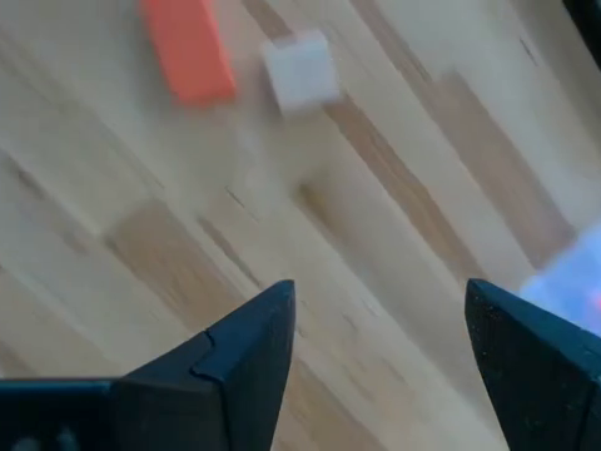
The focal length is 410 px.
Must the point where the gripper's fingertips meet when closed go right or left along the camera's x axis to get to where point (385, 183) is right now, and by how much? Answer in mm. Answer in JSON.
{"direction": "right", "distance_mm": 25}

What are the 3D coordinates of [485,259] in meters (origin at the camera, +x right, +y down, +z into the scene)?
(0.112, 0.021, 0.235)

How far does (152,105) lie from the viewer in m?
0.213

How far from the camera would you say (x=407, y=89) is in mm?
215

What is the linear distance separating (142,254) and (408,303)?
152 mm

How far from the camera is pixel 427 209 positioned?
228 mm

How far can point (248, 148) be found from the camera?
21.8 cm

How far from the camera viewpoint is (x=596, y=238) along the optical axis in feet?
0.769

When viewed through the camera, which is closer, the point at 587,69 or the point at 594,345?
the point at 594,345

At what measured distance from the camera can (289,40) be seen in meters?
0.209

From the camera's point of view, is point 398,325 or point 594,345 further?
point 398,325

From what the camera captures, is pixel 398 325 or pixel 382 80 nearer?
pixel 382 80

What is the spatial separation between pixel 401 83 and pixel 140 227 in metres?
0.158

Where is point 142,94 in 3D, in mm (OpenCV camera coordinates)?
(-78, -65, 212)

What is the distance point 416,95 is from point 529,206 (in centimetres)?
9.5

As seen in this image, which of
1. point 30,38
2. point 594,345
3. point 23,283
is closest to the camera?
point 594,345

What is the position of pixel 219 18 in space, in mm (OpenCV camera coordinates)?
(-39, -103, 206)

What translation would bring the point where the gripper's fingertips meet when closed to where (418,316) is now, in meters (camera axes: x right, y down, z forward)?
(0.049, 0.036, 0.132)

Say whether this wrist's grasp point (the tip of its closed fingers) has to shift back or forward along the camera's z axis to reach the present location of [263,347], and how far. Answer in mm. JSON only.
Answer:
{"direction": "back", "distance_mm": 29}

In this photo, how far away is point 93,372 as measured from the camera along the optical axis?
0.236 meters

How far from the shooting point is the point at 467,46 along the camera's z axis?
0.696ft

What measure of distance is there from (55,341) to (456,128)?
247mm

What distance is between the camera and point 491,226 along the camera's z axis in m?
0.231

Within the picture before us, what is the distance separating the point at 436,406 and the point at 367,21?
232 mm

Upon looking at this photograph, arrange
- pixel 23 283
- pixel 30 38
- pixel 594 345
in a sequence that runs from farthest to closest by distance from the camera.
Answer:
pixel 23 283 > pixel 30 38 > pixel 594 345

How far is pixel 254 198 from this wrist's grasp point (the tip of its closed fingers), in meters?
0.129

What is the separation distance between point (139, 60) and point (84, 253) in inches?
4.03
